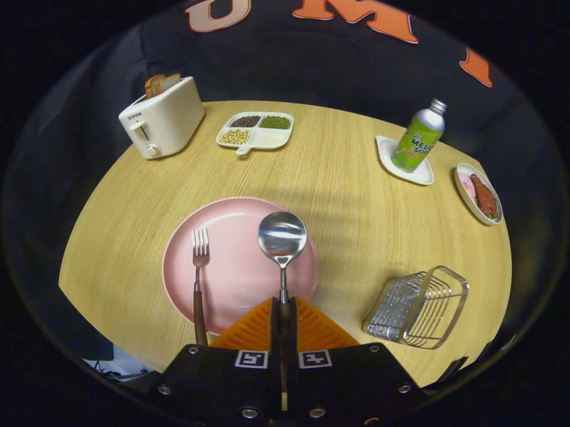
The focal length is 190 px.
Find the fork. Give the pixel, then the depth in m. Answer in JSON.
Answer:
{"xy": [198, 279], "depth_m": 0.220}

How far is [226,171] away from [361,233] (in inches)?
10.48

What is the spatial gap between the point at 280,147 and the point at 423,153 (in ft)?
0.932

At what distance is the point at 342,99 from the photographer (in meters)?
0.506

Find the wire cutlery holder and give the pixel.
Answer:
(417, 307)

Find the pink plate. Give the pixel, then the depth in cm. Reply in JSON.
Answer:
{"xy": [237, 273], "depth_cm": 24.0}

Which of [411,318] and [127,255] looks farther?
[127,255]

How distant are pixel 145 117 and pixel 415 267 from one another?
551 millimetres

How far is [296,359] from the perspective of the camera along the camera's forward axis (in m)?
0.061

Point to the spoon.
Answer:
(282,238)

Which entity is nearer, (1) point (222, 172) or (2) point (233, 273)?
(2) point (233, 273)

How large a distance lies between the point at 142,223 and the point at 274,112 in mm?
412

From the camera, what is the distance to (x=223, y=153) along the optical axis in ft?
1.223

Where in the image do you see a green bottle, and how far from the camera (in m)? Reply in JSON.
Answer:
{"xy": [421, 137], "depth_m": 0.254}

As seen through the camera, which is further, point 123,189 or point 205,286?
point 123,189

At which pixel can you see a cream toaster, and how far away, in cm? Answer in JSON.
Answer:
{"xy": [162, 117], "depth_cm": 27.3}

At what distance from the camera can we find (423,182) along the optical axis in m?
0.314

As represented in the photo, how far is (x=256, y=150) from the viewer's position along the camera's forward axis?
37.3cm

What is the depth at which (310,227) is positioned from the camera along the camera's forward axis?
0.927ft

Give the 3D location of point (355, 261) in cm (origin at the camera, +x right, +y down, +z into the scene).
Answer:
(10.0, 7.6, 25.2)

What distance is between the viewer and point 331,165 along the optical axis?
34.6 centimetres

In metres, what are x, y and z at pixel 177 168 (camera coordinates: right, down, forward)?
(-0.225, -0.111, 0.354)

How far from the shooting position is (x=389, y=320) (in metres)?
0.160
